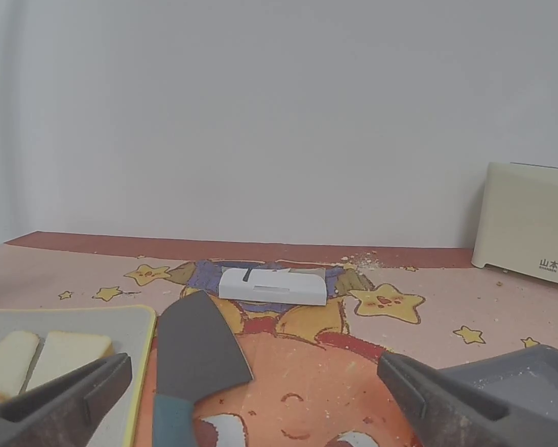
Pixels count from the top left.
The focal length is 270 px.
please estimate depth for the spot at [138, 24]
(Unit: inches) 16.4 in
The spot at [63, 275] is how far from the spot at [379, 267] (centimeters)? 47.0 cm
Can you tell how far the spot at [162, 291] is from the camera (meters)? 0.294 m
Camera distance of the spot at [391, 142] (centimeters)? 41.9 cm
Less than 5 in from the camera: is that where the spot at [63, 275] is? No
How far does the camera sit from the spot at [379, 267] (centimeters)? 37.1 cm
